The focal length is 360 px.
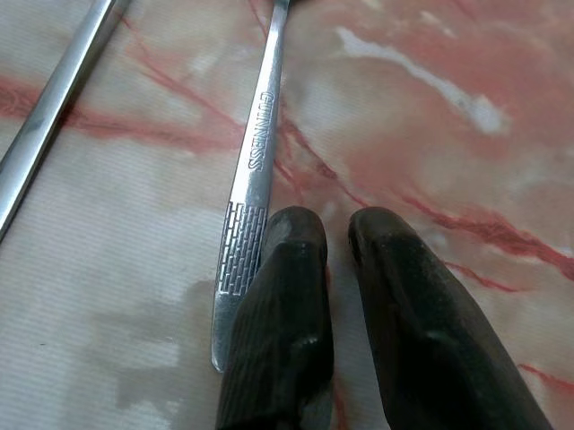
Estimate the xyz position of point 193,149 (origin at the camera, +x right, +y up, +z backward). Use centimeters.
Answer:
(-2.8, 1.9, -11.0)

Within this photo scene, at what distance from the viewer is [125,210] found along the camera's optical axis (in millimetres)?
101

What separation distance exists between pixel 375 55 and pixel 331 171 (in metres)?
0.05

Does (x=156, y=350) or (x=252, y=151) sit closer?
(x=156, y=350)

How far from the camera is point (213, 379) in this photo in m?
0.09

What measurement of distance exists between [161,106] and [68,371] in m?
0.08

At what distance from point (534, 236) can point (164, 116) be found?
13.3 centimetres

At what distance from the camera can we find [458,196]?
125mm

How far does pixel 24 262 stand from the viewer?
92mm

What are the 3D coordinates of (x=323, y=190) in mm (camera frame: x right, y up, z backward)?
(12, 7, -114)

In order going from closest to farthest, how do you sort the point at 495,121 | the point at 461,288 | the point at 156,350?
the point at 461,288 → the point at 156,350 → the point at 495,121

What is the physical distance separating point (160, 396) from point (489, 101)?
151 mm

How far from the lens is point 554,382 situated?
0.11 meters

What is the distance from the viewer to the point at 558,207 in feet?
0.43

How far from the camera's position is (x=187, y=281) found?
0.322 feet

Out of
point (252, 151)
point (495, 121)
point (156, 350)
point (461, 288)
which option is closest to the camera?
point (461, 288)

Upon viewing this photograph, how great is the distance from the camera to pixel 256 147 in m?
0.12

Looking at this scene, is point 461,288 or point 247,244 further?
point 247,244

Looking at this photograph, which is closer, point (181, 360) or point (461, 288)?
point (461, 288)

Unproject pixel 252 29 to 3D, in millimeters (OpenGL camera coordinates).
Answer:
(-12, 65, -127)

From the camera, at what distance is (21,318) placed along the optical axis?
8.8 cm

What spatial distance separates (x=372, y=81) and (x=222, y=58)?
5.4 cm

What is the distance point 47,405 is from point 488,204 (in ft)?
0.47
